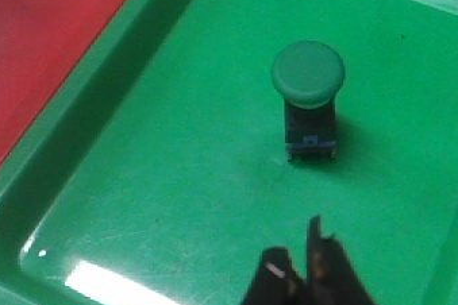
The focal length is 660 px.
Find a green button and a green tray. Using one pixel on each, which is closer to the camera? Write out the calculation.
Green button: pixel (306, 69), depth ≈ 33.7 cm
Green tray: pixel (116, 235), depth ≈ 37.4 cm
Compare the depths: 33.7 < 37.4
Answer: green button
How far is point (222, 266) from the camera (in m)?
0.36
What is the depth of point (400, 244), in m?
0.37
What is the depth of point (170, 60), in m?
0.43
